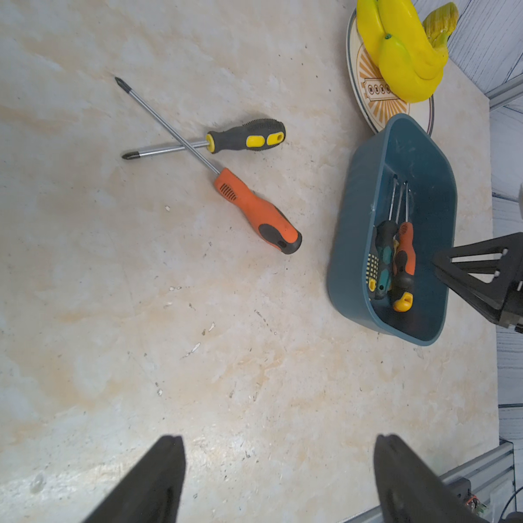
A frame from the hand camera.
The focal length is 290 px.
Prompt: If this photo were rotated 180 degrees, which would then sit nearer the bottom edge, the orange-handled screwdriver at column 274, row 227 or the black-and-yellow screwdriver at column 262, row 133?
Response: the black-and-yellow screwdriver

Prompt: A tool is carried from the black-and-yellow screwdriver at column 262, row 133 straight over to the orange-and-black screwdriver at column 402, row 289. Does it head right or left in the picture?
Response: right

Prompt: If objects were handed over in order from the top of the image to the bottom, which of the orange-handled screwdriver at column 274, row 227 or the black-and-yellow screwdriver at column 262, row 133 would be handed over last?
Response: the orange-handled screwdriver

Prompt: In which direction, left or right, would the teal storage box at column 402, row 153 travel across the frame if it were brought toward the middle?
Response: left

